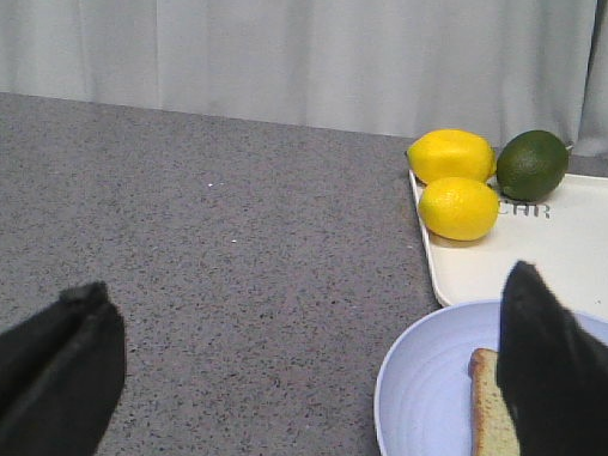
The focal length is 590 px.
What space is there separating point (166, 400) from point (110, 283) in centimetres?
12.6

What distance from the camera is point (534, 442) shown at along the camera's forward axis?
9.6 cm

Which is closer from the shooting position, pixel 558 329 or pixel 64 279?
pixel 558 329

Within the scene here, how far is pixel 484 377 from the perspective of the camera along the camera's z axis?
362 millimetres

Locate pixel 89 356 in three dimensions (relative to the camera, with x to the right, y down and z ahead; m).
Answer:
(-0.031, 0.018, 0.087)

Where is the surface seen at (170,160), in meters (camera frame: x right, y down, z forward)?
(-0.142, -0.072, 0.630)

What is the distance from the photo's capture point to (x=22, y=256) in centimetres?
47.0

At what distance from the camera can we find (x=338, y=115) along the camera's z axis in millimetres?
742

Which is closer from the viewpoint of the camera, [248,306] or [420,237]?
[248,306]

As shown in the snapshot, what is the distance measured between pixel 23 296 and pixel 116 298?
64 millimetres

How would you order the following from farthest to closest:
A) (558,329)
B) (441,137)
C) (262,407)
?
(441,137) > (262,407) > (558,329)

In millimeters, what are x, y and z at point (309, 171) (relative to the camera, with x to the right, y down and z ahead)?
(6, -61, 633)

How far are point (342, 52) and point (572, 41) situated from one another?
0.264m

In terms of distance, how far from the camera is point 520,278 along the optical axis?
0.335ft

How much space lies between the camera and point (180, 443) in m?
0.335

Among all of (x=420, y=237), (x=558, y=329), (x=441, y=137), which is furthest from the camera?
(x=441, y=137)

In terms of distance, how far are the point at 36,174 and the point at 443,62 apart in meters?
0.463

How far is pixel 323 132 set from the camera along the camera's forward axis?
0.731 metres

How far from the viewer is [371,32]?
26.98 inches

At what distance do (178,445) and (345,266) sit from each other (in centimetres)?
20.5

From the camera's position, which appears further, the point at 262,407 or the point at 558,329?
the point at 262,407

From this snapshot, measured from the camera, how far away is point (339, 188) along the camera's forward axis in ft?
1.986

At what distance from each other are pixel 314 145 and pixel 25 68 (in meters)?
0.374
